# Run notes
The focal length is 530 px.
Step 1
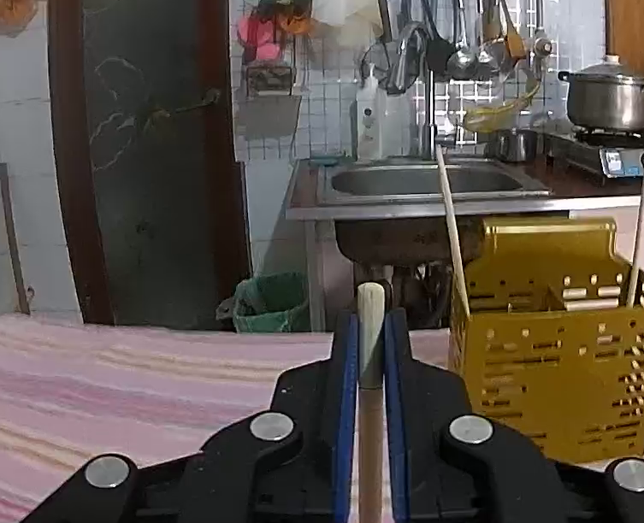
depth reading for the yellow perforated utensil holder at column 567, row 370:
0.3 m
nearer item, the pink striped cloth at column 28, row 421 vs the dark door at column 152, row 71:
the pink striped cloth
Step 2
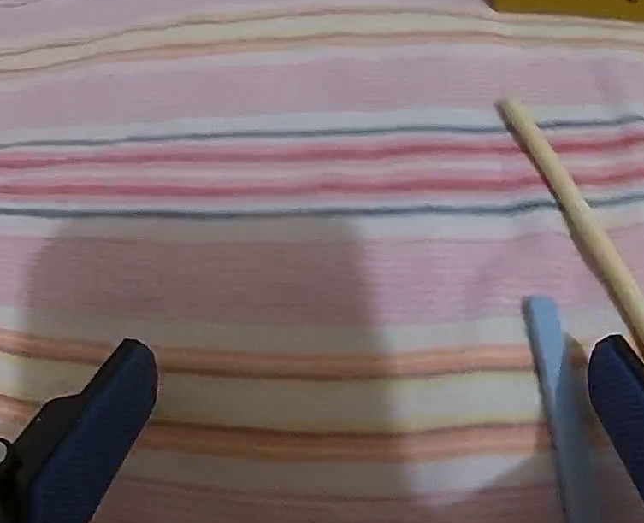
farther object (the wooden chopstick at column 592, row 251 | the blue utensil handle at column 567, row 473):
the wooden chopstick
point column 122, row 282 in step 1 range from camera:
1.8 m
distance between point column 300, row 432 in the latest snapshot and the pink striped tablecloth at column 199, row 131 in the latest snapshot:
0.1 m
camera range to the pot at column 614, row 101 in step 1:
1.1 m
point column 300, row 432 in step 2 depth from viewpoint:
0.1 m
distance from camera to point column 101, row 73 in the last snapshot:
0.2 m
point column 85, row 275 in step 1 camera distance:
1.7 m
